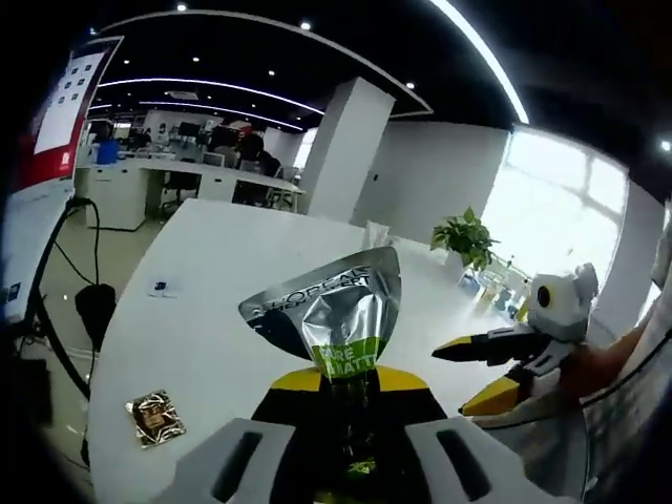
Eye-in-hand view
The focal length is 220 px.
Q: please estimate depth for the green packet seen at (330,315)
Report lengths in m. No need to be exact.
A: 0.11 m
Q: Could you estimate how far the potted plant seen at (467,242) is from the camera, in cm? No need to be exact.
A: 106 cm
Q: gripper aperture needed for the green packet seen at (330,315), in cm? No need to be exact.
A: 8 cm
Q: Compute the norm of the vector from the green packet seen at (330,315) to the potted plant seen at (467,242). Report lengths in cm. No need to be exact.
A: 116 cm
